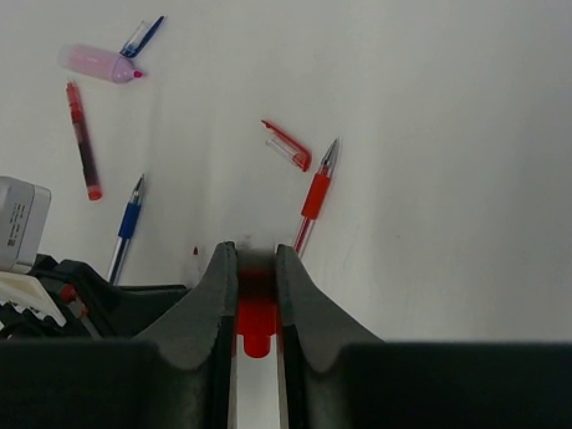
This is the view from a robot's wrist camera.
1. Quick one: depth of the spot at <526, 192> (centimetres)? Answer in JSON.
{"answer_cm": 27.0}
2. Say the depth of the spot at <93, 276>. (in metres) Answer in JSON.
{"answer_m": 0.254}
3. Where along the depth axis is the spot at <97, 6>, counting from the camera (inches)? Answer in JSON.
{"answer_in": 16.8}
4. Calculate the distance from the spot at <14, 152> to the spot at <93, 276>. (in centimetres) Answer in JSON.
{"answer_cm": 28.7}
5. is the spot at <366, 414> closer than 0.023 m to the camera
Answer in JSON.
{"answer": false}
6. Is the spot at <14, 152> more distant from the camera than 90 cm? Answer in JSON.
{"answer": false}
